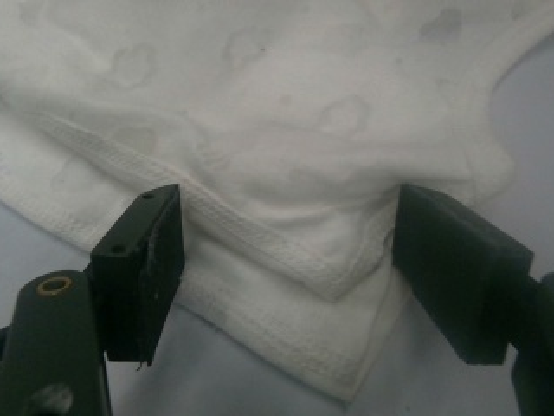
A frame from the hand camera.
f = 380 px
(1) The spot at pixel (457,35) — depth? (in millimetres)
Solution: 122
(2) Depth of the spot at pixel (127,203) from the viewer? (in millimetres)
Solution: 94
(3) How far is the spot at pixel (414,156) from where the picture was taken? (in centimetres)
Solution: 9.4
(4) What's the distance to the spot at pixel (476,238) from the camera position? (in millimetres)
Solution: 71
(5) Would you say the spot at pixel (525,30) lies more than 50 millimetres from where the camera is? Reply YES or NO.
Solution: YES
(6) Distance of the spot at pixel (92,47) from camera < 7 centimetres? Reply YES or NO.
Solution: NO
